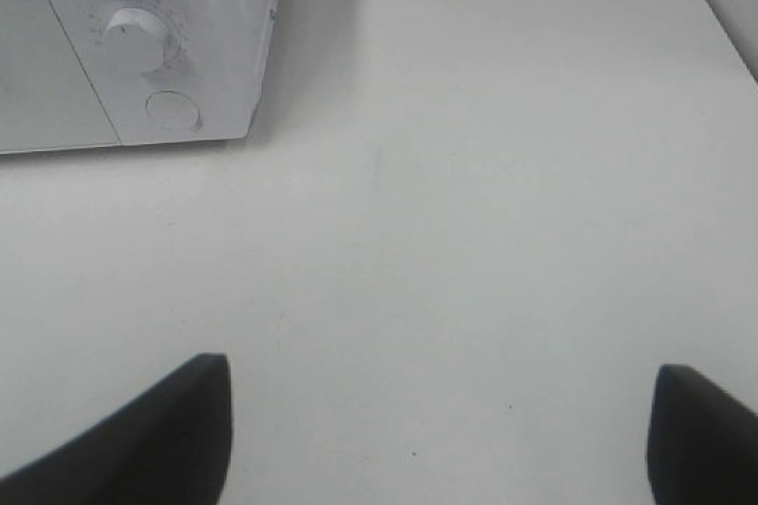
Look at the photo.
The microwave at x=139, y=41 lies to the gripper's left.
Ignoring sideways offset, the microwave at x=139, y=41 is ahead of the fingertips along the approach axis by 35 centimetres.
